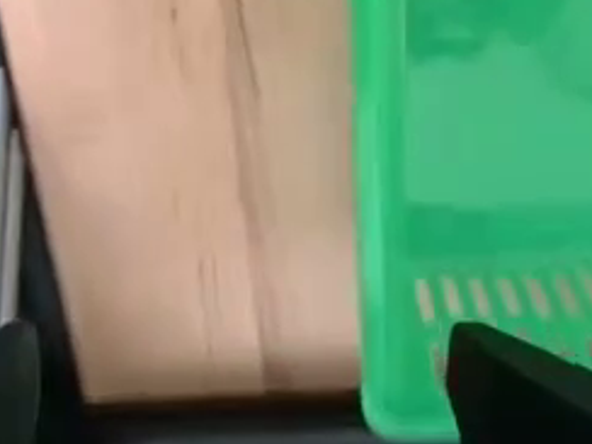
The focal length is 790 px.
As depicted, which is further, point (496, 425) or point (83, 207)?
point (83, 207)

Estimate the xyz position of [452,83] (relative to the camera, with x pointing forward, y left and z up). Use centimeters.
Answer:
(20.2, -3.8, 3.4)

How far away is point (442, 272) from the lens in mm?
222

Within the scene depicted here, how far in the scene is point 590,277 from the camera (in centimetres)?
21.9

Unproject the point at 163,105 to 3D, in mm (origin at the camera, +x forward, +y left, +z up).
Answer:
(202, 35, 30)

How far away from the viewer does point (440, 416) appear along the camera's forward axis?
0.574 ft

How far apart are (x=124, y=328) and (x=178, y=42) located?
87mm

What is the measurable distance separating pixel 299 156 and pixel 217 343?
0.207 ft

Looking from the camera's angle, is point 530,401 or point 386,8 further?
point 386,8

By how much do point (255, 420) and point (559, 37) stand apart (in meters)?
0.133

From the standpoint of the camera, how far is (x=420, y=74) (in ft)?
0.660

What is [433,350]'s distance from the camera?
198 millimetres

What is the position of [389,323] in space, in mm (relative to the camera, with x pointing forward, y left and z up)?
(175, -20, -22)

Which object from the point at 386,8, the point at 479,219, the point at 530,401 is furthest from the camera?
the point at 479,219

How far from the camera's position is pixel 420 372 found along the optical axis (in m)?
0.189

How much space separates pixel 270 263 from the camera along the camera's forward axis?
0.730 feet

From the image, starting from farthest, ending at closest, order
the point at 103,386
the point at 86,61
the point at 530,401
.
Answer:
the point at 103,386 > the point at 86,61 > the point at 530,401

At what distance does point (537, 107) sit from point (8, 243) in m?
0.138

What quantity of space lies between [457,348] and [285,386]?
0.137 metres

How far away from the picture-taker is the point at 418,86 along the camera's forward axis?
0.202m

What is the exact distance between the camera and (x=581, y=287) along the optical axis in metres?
0.217

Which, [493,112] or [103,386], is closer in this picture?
[493,112]
